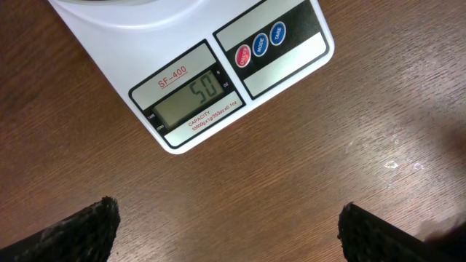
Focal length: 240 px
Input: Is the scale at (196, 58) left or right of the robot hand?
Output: left
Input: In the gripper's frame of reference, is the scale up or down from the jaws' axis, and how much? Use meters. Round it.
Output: up 0.05
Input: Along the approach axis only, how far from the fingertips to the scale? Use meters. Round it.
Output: 0.10
